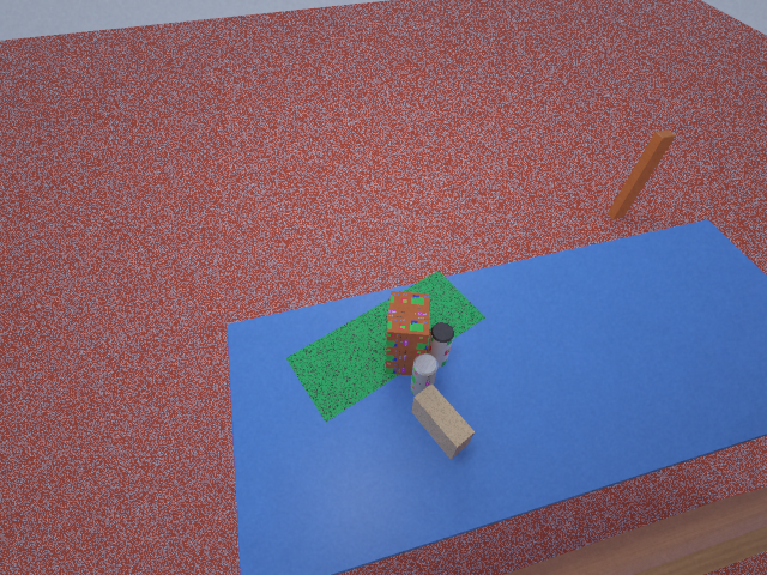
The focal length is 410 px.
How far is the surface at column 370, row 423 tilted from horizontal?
0 degrees

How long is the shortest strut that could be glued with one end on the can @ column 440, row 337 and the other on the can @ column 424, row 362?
1.5 inches

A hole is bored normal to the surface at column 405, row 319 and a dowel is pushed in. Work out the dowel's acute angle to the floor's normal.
0 degrees

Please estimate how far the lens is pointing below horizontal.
53 degrees

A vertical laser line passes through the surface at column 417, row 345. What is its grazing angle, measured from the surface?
0 degrees

